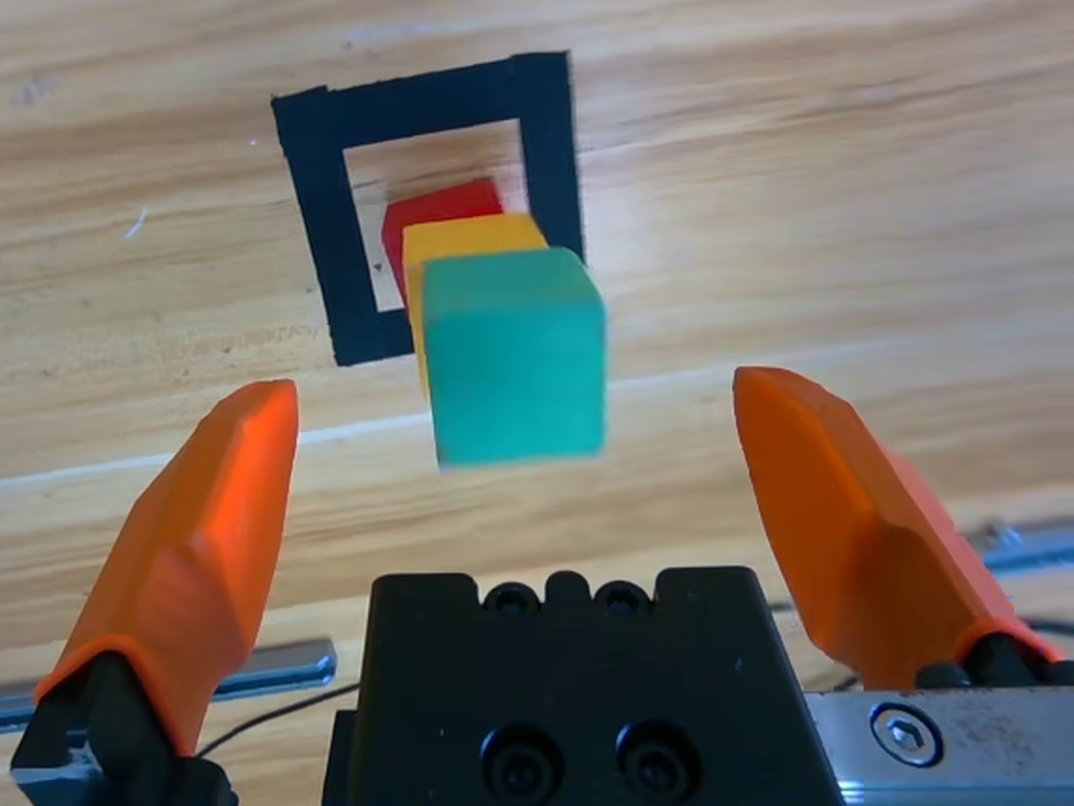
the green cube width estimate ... 39 millimetres.
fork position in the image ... No fork in view.
